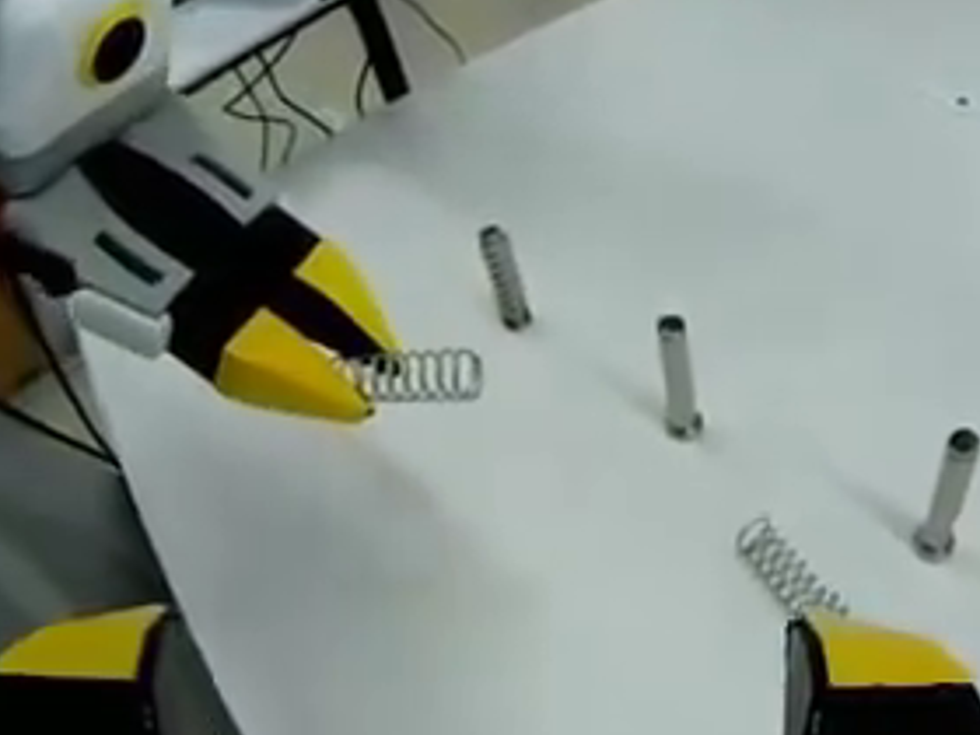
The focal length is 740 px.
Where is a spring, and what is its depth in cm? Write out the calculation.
Location: (411, 376)
Edge pixels: (348, 376), (481, 376)
Apparent size = 481 − 348 = 133 px
Physical size ≈ 4.2 cm
Depth = focal length × physical size ÷ apparent size = 740 × 4.2 ÷ 133 = 23.4 cm
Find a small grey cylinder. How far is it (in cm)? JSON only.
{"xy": [939, 533], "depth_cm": 21.0}
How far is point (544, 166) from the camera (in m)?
0.526
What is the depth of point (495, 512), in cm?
29.7
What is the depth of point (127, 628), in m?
0.096
